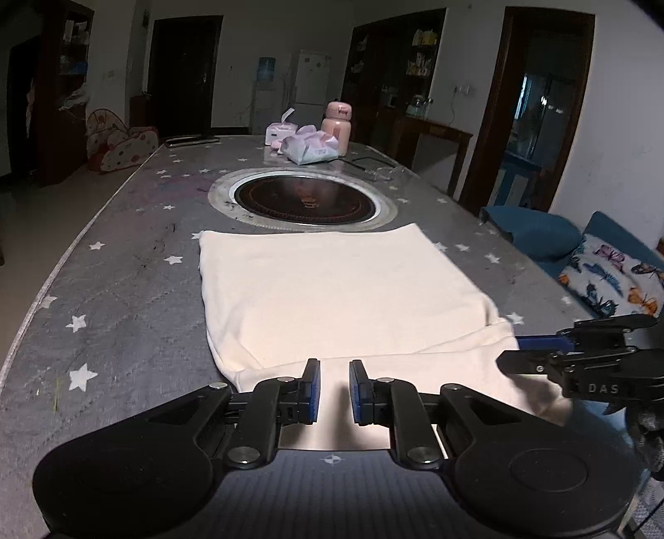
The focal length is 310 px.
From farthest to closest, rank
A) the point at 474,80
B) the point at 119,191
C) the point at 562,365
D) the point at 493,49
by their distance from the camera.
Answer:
the point at 474,80 → the point at 493,49 → the point at 119,191 → the point at 562,365

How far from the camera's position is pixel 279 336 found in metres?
0.227

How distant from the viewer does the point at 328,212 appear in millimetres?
460

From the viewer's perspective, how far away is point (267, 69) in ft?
11.945

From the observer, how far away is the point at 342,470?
2.24 inches

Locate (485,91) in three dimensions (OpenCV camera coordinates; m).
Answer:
(1.239, -1.640, 1.897)

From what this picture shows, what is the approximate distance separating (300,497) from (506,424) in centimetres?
5.4

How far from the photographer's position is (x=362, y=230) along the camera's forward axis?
1.371 ft

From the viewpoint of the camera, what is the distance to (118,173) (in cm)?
239.1

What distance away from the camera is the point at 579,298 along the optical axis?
1038 millimetres

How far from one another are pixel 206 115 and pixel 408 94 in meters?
2.893

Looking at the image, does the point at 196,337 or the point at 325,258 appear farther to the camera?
the point at 325,258

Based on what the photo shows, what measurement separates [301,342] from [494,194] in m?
3.147

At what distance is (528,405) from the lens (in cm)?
19.5

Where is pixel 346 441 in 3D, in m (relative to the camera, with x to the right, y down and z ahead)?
(0.007, 0.087, 0.165)

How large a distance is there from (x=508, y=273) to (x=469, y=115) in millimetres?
2449

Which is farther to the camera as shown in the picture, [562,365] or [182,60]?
[182,60]

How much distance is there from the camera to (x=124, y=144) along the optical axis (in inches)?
92.52

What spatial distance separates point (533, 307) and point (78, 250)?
573mm

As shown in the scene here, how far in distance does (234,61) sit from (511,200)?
4211 mm

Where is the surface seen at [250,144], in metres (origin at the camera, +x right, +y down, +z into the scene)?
(-0.238, -0.419, 0.788)

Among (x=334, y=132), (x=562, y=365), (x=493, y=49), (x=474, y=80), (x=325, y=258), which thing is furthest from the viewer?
(x=474, y=80)

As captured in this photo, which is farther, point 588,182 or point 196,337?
point 588,182
